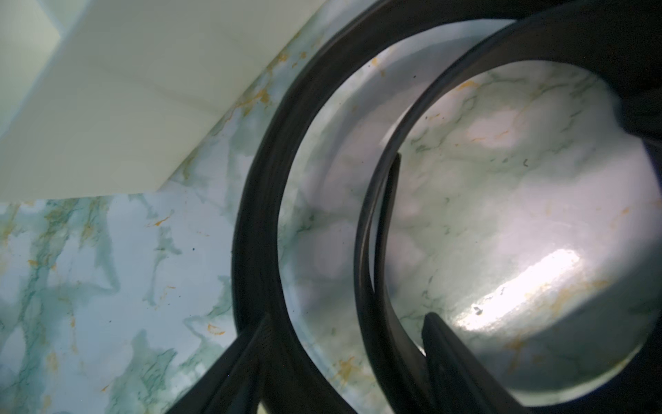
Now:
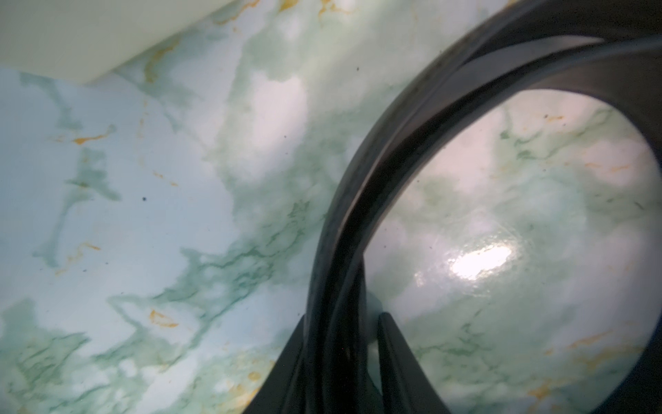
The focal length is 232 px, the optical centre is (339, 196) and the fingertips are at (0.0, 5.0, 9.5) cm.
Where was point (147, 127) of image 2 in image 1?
[188, 205]
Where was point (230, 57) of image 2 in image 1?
[223, 151]
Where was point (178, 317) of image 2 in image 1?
[224, 326]
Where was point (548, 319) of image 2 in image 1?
[494, 272]
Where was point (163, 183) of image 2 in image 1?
[201, 236]
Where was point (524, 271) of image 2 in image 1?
[457, 236]
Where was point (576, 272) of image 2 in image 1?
[502, 225]
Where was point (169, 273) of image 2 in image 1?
[213, 295]
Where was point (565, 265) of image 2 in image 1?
[490, 222]
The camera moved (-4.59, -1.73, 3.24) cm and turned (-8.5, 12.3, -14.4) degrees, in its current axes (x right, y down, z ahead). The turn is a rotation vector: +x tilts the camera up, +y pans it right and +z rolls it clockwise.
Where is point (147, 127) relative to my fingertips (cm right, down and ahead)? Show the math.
Match in image 1: (188, 205)
Lens distortion: small
Corrected for the turn = (188, 205) rotated by (8.5, -12.3, 14.4) degrees = (108, 116)
Parallax in x = 108 - 147 = -39 px
Pixels from centre = 108 - 339 = -231 px
Depth = (focal length · move right - pixels from centre · move ahead) / parallax = (232 · (-4.59) - (-231) · 3.24) / (-39) = (-1064.88 - (-748.44)) / (-39) = -316.44 / (-39) = 8.1 cm
Right of the camera ≈ -6.8 cm
Down from the camera ≈ -2.2 cm
Offset = (right, down, depth) - fingertips = (-6.8, -2.2, 8.1) - (0.0, 5.0, 9.5) = (-6.8, -7.2, -1.4) cm
If I closed now, would that point be between the fingertips? no
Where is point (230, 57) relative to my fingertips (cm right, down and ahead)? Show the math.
Match in image 1: (223, 151)
Lens distortion: small
Corrected for the turn = (223, 151) rotated by (8.5, -12.3, 14.4) degrees = (167, 64)
Parallax in x = 167 - 230 = -63 px
Pixels from centre = 167 - 339 = -172 px
Depth = (focal length · move right - pixels from centre · move ahead) / parallax = (232 · (-4.59) - (-172) · 3.24) / (-63) = (-1064.88 - (-557.28)) / (-63) = -507.6 / (-63) = 8.1 cm
Right of the camera ≈ -3.9 cm
Down from the camera ≈ -4.6 cm
Offset = (right, down, depth) - fingertips = (-3.9, -4.6, 8.1) - (0.0, 5.0, 9.5) = (-3.9, -9.6, -1.4) cm
If I closed now, would that point be between the fingertips? no
